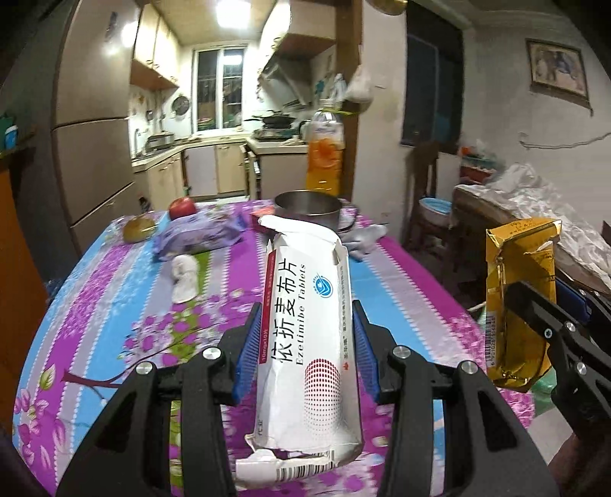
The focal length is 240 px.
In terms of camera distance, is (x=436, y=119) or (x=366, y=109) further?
(x=436, y=119)

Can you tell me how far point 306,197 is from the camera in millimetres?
514

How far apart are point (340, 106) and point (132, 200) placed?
4.368ft

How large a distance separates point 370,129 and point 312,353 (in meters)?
1.546

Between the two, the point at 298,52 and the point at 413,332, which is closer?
the point at 413,332

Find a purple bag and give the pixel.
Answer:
(202, 233)

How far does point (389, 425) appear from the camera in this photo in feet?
0.597

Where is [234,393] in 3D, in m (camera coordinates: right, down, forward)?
(-0.023, 0.044, 0.062)

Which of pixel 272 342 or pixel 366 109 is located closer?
pixel 272 342

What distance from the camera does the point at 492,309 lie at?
10.8cm

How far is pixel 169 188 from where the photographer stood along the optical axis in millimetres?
1792

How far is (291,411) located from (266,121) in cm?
235.9

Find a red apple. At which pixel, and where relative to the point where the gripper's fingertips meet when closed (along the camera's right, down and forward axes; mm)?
(182,208), offset (-299, -141, 367)

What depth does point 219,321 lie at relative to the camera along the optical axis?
294mm

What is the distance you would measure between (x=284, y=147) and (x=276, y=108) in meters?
1.695

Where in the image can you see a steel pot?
[307,208]

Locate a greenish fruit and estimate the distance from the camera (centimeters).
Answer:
[139,228], 45.9 centimeters

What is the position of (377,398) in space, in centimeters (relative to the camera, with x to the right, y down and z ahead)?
(2.2, 4.6, 6.2)

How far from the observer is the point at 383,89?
1194mm

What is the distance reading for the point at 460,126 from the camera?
1624 mm

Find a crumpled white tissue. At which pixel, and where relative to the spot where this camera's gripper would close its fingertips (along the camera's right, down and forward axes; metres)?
(185,281), offset (-0.192, 0.009, 0.202)

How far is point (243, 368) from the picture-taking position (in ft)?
0.243

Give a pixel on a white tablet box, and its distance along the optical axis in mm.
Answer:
[305,324], 103 mm
